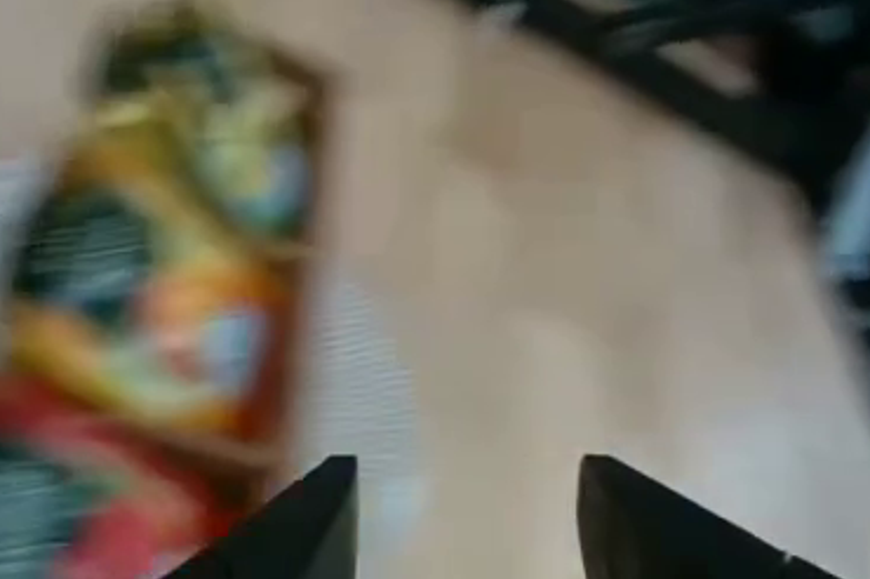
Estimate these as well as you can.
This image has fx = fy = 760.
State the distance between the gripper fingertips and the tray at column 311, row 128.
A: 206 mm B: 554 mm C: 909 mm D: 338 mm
A
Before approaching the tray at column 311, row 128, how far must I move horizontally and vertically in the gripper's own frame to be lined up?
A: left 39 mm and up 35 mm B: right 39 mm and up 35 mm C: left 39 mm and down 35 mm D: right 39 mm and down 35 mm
A
